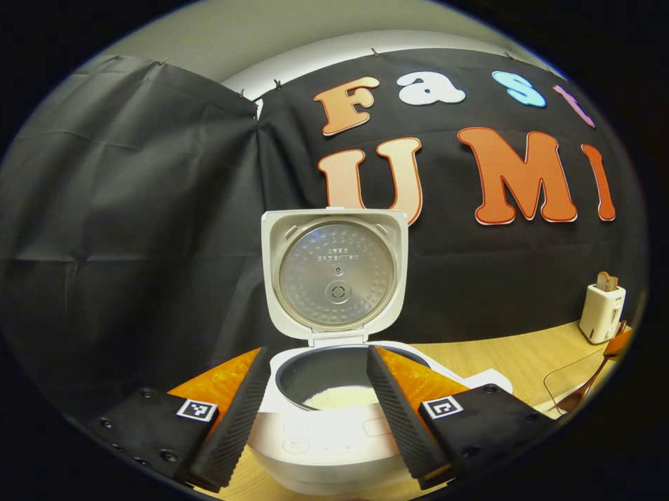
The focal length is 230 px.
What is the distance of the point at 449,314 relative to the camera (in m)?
0.575

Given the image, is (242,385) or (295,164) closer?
(242,385)

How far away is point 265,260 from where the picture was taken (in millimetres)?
343

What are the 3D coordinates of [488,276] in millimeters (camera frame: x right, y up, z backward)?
(426, -78, -503)

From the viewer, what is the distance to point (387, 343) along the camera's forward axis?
36.5 centimetres

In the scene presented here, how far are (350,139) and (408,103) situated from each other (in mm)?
265

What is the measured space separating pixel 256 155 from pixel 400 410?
1.104 metres

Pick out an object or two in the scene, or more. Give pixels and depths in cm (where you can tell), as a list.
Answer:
- dark inner pot [321,380]: 33.7 cm
- white rice cooker [328,417]

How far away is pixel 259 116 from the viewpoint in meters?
0.985

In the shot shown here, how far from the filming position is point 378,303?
1.279 ft

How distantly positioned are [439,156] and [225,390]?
0.684 metres

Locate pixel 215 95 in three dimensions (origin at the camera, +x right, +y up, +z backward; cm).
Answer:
(-55.6, 87.8, -72.3)

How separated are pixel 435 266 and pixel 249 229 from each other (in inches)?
26.13

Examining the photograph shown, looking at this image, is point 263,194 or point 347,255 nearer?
point 347,255

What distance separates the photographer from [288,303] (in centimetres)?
36.7

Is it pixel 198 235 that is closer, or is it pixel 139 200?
pixel 139 200

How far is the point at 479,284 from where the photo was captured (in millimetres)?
520

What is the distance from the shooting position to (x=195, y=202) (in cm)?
61.6
